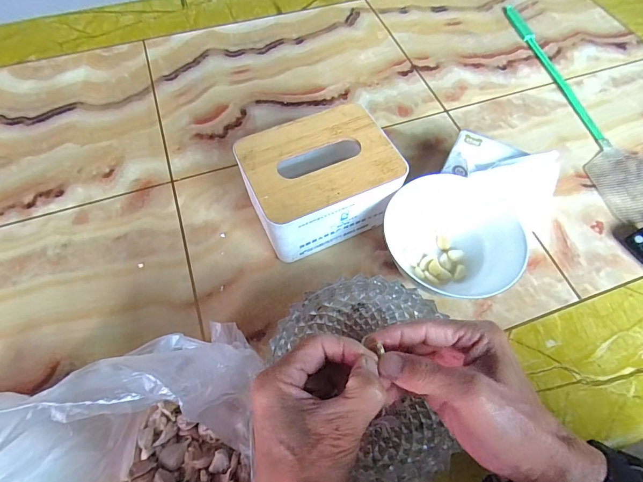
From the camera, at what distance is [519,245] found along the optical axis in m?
0.38

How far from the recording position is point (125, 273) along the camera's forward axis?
411 mm

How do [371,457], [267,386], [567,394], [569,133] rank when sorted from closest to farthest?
[267,386] < [371,457] < [567,394] < [569,133]

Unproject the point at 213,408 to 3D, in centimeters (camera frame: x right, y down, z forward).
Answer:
(-8.8, 13.7, 29.7)

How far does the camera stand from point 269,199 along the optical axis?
0.35m

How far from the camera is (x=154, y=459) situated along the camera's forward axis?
0.31m

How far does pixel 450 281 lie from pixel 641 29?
673 millimetres

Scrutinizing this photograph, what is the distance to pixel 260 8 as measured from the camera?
2.202ft

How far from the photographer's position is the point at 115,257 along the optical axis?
1.376 ft

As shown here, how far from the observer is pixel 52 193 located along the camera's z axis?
0.46 m

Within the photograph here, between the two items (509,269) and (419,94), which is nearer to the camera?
(509,269)

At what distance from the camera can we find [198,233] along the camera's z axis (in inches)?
17.24

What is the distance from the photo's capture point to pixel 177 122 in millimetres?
525

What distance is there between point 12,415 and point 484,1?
890 mm

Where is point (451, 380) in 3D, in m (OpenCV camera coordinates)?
(0.083, 0.089, 0.232)

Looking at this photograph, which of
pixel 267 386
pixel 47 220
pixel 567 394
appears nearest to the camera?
pixel 267 386

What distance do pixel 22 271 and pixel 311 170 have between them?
34.9cm

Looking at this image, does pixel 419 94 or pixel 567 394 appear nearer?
pixel 567 394

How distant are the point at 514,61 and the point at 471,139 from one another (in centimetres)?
29.6

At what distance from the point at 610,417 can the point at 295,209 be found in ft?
1.20

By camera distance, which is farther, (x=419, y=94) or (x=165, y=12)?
(x=165, y=12)

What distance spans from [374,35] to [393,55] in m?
0.06

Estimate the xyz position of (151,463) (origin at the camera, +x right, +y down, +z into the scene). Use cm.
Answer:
(-14.3, 18.7, 30.5)
